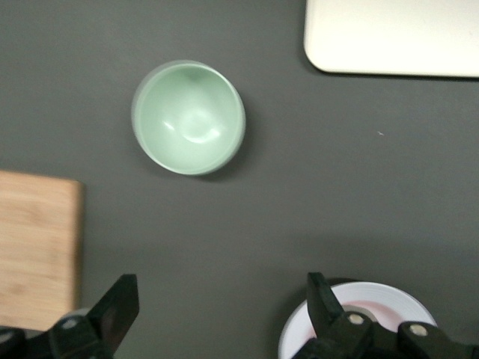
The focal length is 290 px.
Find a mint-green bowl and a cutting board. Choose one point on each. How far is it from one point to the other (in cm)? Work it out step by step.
Mint-green bowl: at (187, 110), depth ≈ 40.2 cm
Cutting board: at (40, 207), depth ≈ 42.2 cm
Offset in the image plane ≈ 25.9 cm
Depth offset = 42.2 − 40.2 = 2.0 cm
Distance = √(offset in the image plane² + depth offset²) = √(25.9² + 2.0²) = 26.0 cm
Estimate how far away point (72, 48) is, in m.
0.408
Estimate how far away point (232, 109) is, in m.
0.371
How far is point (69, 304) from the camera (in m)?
0.440
